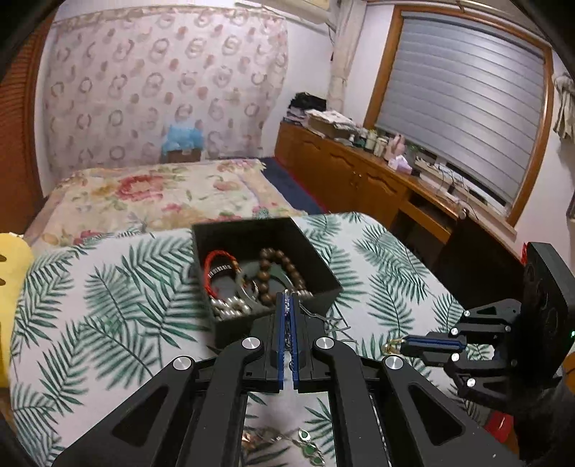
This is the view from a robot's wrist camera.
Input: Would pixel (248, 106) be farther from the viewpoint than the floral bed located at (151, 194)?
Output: yes
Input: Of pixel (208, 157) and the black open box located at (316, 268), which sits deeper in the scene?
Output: pixel (208, 157)
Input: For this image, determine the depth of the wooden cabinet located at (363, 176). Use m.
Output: 1.41m
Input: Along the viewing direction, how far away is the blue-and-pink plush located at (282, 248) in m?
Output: blue-and-pink plush not found
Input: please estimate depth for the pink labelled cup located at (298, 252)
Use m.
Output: no pink labelled cup in this image
